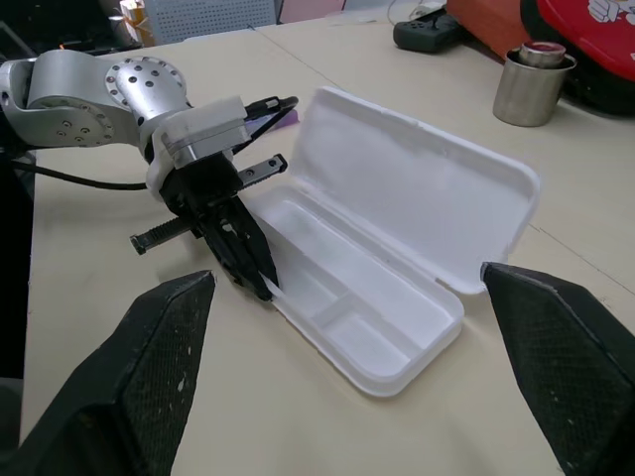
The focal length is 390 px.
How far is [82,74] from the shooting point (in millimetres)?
276

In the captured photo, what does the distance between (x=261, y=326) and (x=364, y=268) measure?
0.288 ft

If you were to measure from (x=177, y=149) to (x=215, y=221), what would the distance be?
6.4 cm

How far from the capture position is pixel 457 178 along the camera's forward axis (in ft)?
0.833

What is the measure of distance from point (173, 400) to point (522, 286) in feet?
0.244

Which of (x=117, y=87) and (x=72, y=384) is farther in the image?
(x=117, y=87)

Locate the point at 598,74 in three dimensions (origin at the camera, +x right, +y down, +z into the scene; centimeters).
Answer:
(35.6, -20.5, 48.4)

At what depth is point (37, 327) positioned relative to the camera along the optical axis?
26.4 cm

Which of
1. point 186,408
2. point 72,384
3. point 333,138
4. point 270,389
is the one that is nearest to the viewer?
point 72,384

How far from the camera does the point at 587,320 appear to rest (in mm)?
66

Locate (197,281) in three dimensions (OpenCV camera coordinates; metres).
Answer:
(-0.026, 0.010, 0.090)

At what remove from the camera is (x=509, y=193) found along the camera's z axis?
23.1 centimetres

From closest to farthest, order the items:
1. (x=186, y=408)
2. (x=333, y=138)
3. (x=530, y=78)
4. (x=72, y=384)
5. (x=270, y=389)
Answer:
(x=72, y=384), (x=186, y=408), (x=270, y=389), (x=333, y=138), (x=530, y=78)

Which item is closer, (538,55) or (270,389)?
(270,389)

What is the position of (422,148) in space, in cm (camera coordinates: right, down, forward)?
(7.5, -6.2, 26.8)

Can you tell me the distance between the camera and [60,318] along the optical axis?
270 mm

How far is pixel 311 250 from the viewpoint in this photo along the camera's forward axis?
1.011 ft

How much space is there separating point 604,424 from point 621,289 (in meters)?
0.308

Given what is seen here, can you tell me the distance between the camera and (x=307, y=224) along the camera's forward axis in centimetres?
33.2

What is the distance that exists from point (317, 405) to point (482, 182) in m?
0.167

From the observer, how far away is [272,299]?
0.272 metres

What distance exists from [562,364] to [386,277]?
0.720ft

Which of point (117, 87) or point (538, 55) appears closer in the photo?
point (117, 87)
